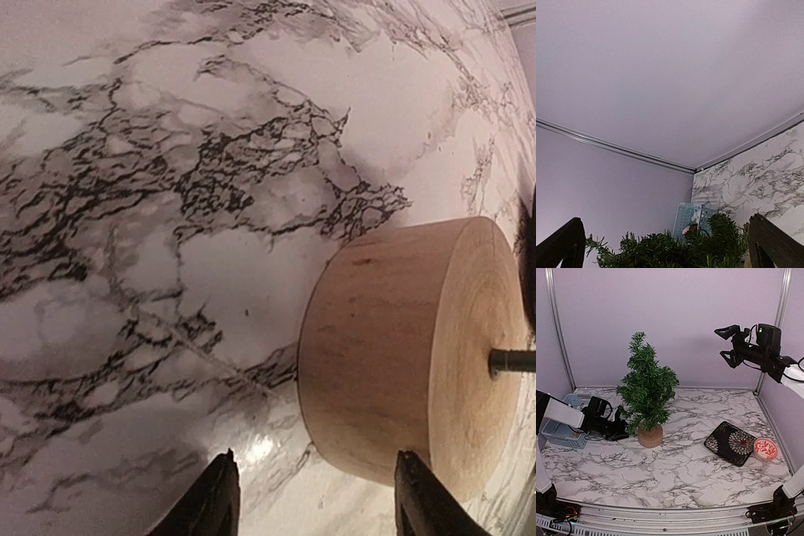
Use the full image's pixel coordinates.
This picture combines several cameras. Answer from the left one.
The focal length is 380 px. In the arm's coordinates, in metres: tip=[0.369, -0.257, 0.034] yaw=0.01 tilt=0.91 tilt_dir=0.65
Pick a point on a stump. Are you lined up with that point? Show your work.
Stump: pixel (407, 346)
Going straight down, the gripper lands at: (259, 447)
Gap right in the image ≈ 0.020 m
Gap up in the image ≈ 0.034 m
Image right, in the arm's axes = (cos(yaw), sin(yaw)) = (cos(0.01), sin(0.01)) = (1.000, 0.010)
Image up, in the arm's axes = (-sin(yaw), cos(yaw)) = (-0.010, 1.000)
Move = gap right * image right + gap up * image up = 0.020 * (1.000, 0.010) + 0.034 * (-0.010, 1.000) = (0.020, 0.034) m
New position = tip + move = (0.369, -0.257) + (0.020, 0.034) = (0.389, -0.223) m
Distance to move = sqrt(0.020^2 + 0.034^2) = 0.039 m
Lined up (within 0.02 m)? 0.039 >= 0.02, so no
